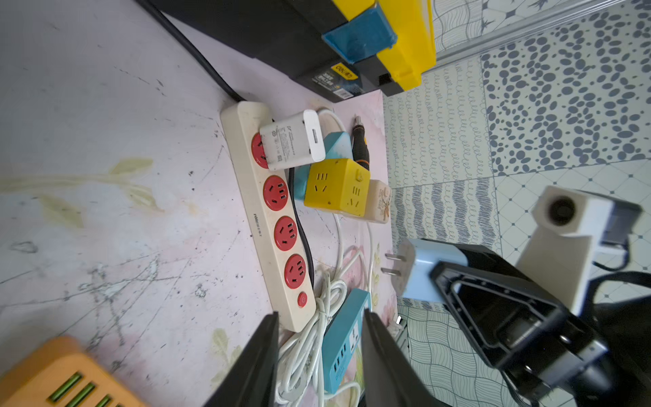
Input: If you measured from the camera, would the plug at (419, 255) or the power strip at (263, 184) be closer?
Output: plug
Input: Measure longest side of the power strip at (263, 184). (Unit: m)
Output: 0.245
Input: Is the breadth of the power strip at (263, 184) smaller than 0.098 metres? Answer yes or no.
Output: yes
